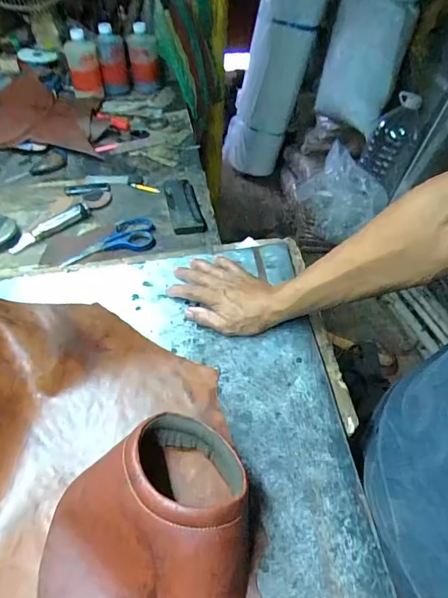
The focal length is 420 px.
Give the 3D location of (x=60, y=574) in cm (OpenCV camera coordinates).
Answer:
(-14.8, 24.8, 37.7)

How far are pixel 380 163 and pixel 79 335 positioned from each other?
155.9cm

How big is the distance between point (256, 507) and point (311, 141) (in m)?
1.790

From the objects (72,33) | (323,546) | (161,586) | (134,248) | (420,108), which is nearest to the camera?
(161,586)

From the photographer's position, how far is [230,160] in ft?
7.225

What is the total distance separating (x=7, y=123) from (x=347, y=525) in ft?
3.269

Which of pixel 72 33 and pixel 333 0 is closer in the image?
pixel 72 33

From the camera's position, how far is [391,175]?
1692 millimetres

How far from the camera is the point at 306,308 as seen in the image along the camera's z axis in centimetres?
49.0

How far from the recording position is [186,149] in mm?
920

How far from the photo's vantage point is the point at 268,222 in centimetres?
219.5

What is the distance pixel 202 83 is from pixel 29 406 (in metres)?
1.023

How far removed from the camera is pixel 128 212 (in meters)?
0.746

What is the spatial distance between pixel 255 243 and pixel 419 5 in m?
1.695

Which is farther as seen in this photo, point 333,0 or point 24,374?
point 333,0

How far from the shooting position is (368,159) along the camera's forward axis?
68.73 inches

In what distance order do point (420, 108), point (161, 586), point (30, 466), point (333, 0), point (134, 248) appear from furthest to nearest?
point (333, 0)
point (420, 108)
point (134, 248)
point (30, 466)
point (161, 586)

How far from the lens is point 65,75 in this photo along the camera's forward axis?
3.378ft

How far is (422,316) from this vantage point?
0.530 meters

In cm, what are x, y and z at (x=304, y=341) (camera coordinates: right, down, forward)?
(10.5, 5.5, 53.8)

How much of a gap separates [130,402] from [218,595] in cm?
22.0

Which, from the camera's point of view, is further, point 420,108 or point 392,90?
point 392,90

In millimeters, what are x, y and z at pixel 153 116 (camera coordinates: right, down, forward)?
(-171, -447, 1018)
